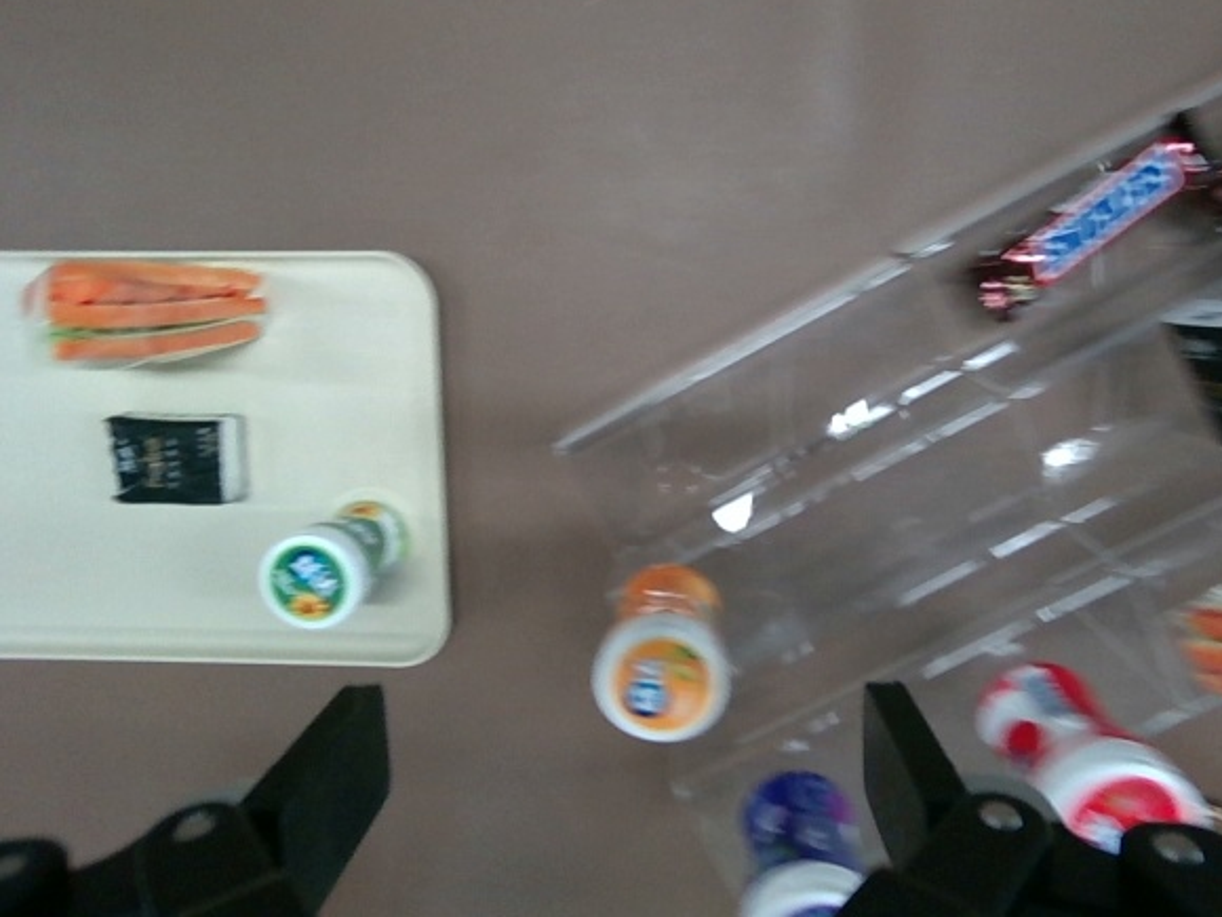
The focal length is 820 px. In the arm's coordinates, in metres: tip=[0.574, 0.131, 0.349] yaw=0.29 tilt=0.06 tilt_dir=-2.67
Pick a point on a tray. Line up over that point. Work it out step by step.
Tray: pixel (317, 367)
Where the gripper would land: (701, 418)
Gap right in the image ≈ -0.241 m
Gap up in the image ≈ 0.038 m
Image right, in the arm's axes = (cos(yaw), sin(yaw)) = (cos(0.29), sin(0.29)) = (0.958, 0.286)
Image up, in the arm's axes = (-sin(yaw), cos(yaw)) = (-0.286, 0.958)
Move = gap right · image right + gap up · image up = -0.241 · (0.958, 0.286) + 0.038 · (-0.286, 0.958) = (-0.242, -0.033) m
Goal = tip + move = (0.574, 0.131) + (-0.242, -0.033) = (0.332, 0.098) m
Length of the move = √((-0.242)² + (-0.033)²) = 0.244 m
Lined up already (within 0.02 m)? 0.244 ≥ 0.02, so no
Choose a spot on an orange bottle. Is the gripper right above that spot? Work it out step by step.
Orange bottle: pixel (664, 671)
Where the gripper would land: (701, 418)
Gap right in the image ≈ -0.011 m
Gap up in the image ≈ -0.083 m
Image right, in the arm's axes = (cos(yaw), sin(yaw)) = (cos(0.29), sin(0.29)) = (0.958, 0.286)
Image up, in the arm's axes = (-sin(yaw), cos(yaw)) = (-0.286, 0.958)
Move = gap right · image right + gap up · image up = -0.011 · (0.958, 0.286) + (-0.083) · (-0.286, 0.958) = (0.013, -0.083) m
Goal = tip + move = (0.574, 0.131) + (0.013, -0.083) = (0.587, 0.048) m
Length of the move = √(0.013² + (-0.083)²) = 0.084 m
Lined up (within 0.02 m)? 0.084 ≥ 0.02, so no
